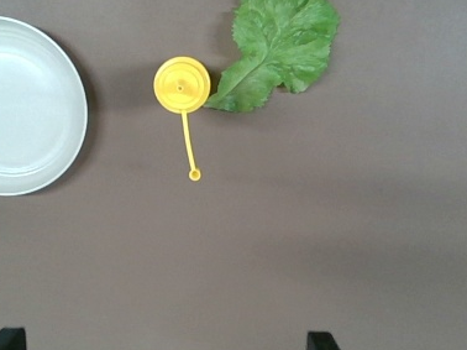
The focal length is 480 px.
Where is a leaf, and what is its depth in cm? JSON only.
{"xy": [286, 24], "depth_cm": 51.4}
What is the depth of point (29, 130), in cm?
54.8
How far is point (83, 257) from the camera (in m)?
0.589
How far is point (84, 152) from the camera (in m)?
0.559
